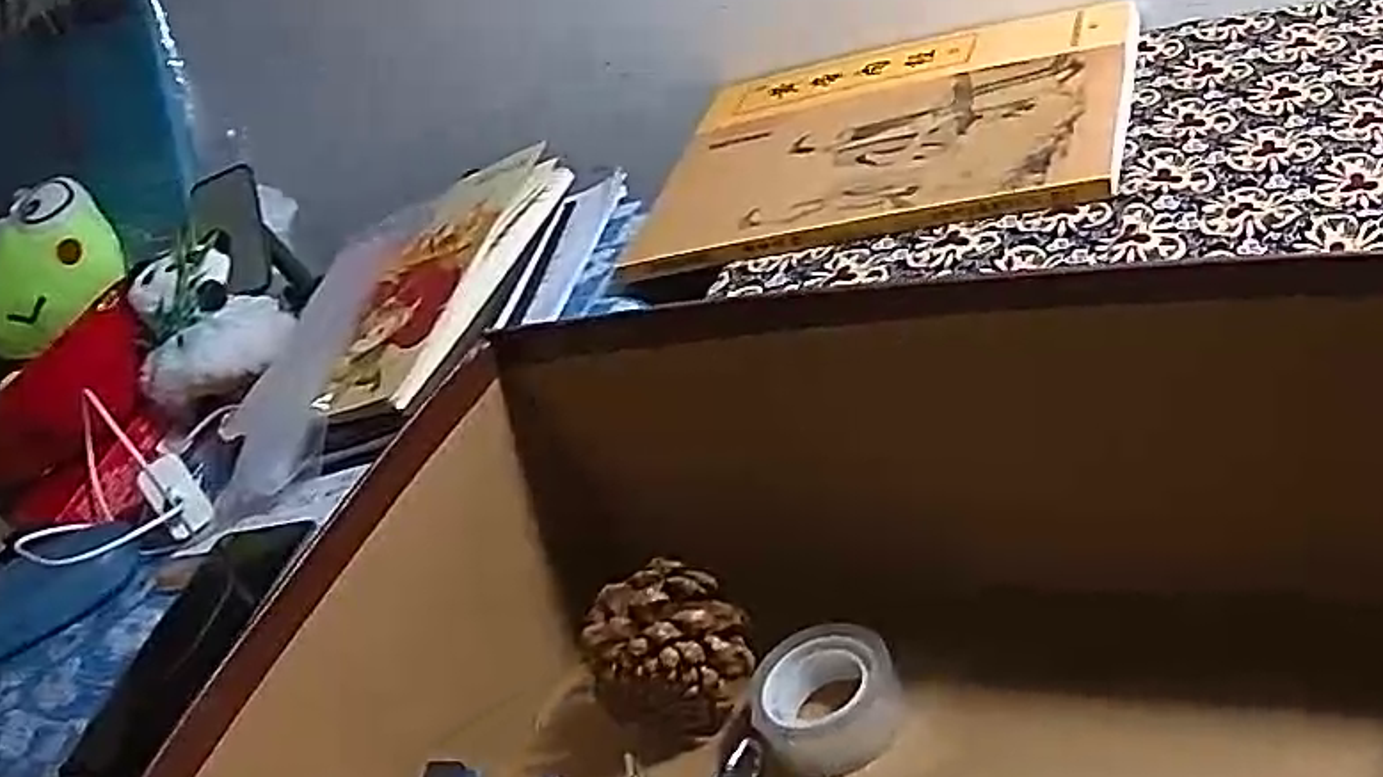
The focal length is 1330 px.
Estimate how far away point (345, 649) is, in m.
0.363
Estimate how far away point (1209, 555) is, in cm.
32.5
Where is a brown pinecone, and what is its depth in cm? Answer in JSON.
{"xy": [669, 651], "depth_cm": 36.3}
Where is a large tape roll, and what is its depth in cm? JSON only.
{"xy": [827, 692], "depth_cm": 37.1}
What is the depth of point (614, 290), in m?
0.661
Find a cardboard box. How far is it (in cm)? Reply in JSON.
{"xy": [1222, 562], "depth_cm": 32.5}
